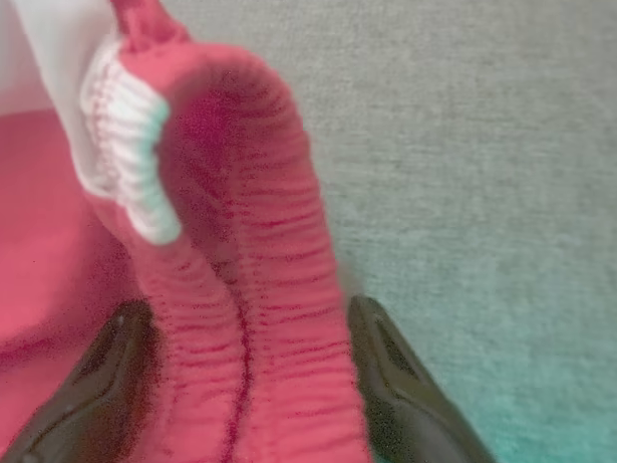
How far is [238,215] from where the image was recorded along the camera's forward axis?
8.9cm

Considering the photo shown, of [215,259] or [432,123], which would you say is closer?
[215,259]

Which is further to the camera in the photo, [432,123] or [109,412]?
[432,123]

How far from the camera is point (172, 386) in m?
0.085

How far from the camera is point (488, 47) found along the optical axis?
0.144 m

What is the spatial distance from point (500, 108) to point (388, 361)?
0.244 ft

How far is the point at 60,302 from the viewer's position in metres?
0.092

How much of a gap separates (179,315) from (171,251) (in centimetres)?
1.3

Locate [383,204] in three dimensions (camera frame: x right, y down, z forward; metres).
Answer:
(0.016, -0.006, 0.115)

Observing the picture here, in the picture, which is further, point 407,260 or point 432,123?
point 432,123

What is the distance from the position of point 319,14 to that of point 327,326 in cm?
11.1

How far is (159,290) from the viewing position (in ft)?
0.279

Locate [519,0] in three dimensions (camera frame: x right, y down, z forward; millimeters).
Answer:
(60, -66, 156)

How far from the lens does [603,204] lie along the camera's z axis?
11.2 centimetres

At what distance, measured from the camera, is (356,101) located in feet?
0.443

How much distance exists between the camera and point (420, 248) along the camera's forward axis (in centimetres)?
10.8

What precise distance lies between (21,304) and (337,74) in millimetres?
100

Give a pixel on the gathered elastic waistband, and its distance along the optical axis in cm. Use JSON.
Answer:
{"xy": [249, 274], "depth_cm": 9.0}
